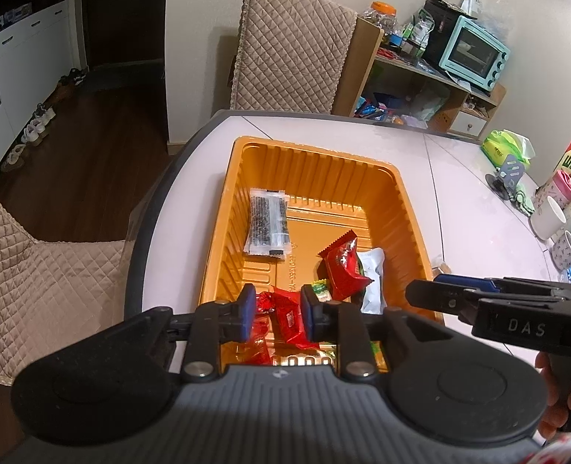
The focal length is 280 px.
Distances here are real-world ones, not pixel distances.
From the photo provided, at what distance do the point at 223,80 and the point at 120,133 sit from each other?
82.4 centimetres

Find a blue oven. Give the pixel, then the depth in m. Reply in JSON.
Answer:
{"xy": [472, 59], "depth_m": 0.926}

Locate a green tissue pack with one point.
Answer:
(505, 148)

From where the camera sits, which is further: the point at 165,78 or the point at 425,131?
the point at 165,78

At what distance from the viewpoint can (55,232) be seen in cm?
99.2

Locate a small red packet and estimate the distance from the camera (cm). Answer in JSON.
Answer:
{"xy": [289, 318], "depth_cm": 23.6}

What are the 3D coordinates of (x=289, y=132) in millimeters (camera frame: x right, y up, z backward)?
(8, 173, -460)

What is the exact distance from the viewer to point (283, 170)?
0.340m

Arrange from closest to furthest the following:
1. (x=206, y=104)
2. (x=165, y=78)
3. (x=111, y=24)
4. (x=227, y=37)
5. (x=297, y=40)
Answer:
(x=297, y=40) → (x=227, y=37) → (x=165, y=78) → (x=206, y=104) → (x=111, y=24)

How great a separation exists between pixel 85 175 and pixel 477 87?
221.3 centimetres

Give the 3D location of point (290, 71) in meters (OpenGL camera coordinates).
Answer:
(0.022, 0.628, -0.951)

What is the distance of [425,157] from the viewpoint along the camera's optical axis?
0.523 m

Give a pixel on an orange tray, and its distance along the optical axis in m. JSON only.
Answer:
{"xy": [313, 152], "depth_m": 0.326}

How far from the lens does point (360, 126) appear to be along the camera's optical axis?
1.741 ft

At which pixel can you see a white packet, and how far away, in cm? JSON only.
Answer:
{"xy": [376, 283], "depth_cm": 28.4}

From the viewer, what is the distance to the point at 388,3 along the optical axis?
0.884 meters

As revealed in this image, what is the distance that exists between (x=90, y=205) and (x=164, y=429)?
145.3 cm

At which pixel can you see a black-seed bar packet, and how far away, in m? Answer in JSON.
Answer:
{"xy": [268, 226], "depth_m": 0.300}

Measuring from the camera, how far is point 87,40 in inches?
65.15

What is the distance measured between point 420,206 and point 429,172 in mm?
122

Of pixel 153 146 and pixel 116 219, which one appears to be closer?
pixel 116 219

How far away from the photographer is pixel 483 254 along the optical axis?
38.7 cm

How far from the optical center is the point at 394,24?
2.884 ft
